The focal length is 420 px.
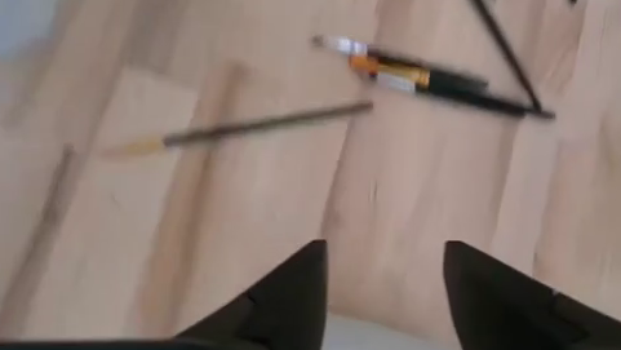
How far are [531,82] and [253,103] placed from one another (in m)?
0.226

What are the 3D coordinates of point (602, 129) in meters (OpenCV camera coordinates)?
(0.261, -0.041, 0.350)

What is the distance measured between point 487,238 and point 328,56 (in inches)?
7.04

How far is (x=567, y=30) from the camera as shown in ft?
1.119

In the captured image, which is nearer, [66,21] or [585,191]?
[66,21]

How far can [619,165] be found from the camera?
356 millimetres

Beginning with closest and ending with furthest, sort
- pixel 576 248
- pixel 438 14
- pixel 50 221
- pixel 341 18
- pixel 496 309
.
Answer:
pixel 496 309, pixel 50 221, pixel 341 18, pixel 438 14, pixel 576 248

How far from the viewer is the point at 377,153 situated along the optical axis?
281 mm

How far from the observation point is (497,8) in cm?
31.8

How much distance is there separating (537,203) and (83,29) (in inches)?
13.10

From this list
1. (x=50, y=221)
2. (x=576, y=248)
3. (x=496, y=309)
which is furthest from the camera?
(x=576, y=248)

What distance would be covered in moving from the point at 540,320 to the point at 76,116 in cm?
23.6

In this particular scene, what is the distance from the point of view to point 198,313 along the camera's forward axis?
243 mm

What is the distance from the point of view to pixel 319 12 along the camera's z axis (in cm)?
27.3

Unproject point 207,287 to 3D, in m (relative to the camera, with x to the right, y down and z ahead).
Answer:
(-0.059, 0.065, 0.245)

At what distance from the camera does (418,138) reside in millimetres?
292

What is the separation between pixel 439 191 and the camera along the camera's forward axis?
296 mm

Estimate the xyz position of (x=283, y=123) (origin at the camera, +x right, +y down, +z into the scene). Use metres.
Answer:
(-0.016, -0.032, 0.263)

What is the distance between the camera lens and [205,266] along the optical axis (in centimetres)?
24.5

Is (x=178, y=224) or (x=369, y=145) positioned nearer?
(x=178, y=224)

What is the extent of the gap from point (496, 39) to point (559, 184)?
0.431 feet

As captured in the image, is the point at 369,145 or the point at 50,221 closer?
the point at 50,221

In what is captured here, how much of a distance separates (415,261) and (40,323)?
22.0 cm
